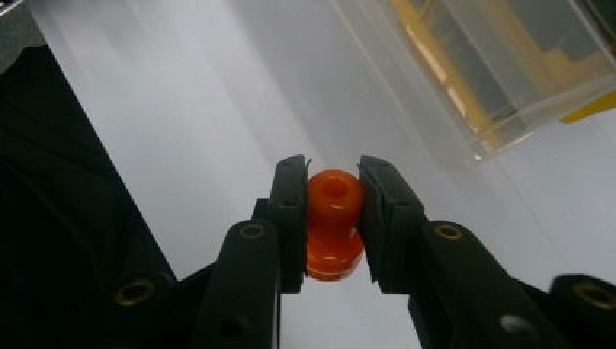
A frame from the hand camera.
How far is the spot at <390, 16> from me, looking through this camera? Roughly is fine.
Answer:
33cm
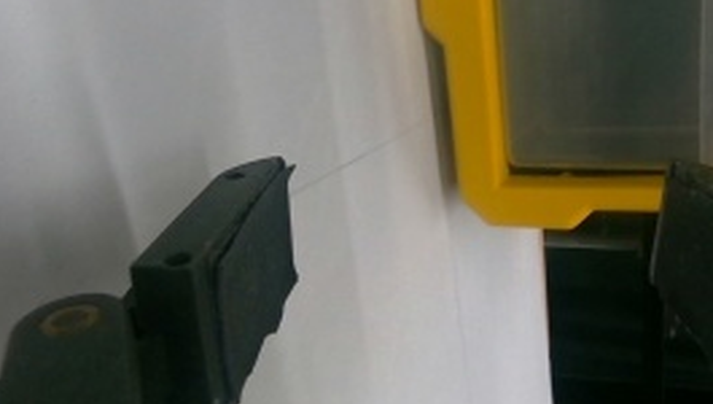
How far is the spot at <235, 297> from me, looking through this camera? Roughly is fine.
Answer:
7cm
